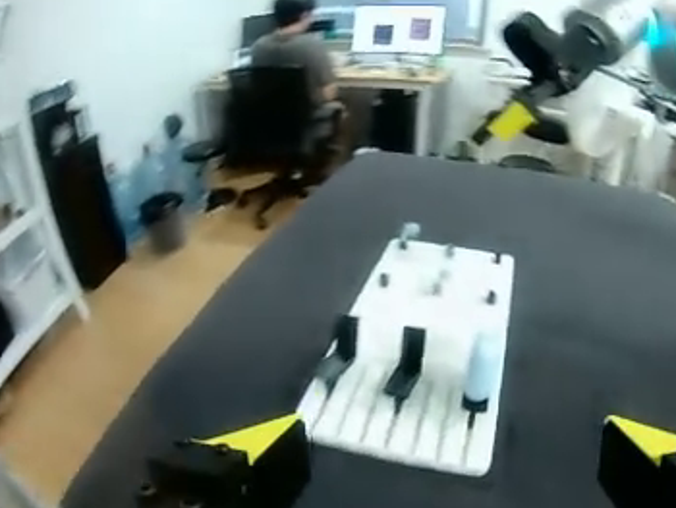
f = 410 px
The estimated depth of the board at <396, 427> from the camera is 0.3 metres.
Along the camera's viewing axis, the spot at <344, 458> is 0.3 metres out.
The spot at <489, 495> has a depth from the camera of 0.2 metres.
Of the spot at <170, 2> and the spot at <265, 28>, the more remote from the camera is the spot at <265, 28>.
The spot at <192, 186> appears at a camera distance of 2.4 metres.
